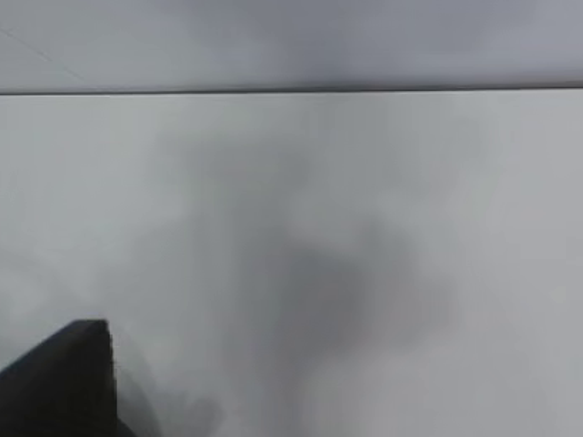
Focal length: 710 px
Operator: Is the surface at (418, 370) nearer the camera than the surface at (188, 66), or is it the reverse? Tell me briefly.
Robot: The surface at (418, 370), I think.
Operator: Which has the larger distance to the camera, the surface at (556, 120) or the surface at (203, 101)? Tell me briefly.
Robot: The surface at (203, 101) is the farther one.
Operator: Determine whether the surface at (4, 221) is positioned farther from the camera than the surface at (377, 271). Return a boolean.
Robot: True
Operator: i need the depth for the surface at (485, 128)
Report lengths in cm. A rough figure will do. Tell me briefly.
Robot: Maybe 40 cm.
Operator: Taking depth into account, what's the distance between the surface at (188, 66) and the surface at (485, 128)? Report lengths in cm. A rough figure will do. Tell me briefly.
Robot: Close to 19 cm.
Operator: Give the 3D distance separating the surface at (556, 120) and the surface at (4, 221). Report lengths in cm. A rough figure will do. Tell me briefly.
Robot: roughly 37 cm
